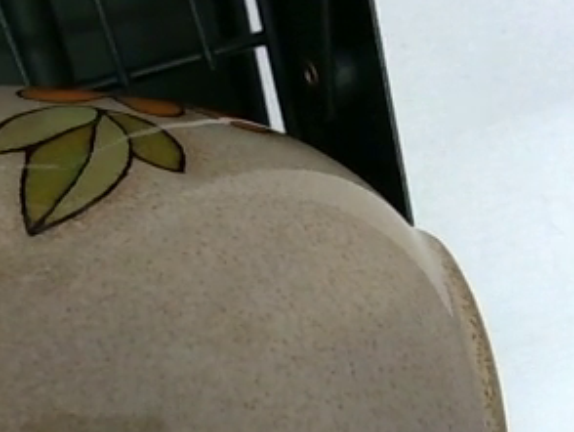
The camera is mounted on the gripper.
Relative to the camera, the spot at <57, 231> sits at a depth of 8.5 cm.
From the look of it, the spot at <397, 282> is 9.7 cm from the camera.
From the lens, the spot at <543, 317> is about 28.4 cm away.
The spot at <221, 251> sits 8.9 cm from the camera.
Straight-line distance, the spot at <221, 251> to the spot at <211, 288>: 0.5 cm.
The spot at <176, 409> has a depth from the camera of 7.9 cm.
The segment joining the spot at <446, 24> and the spot at <57, 231> has a length of 18.2 cm.
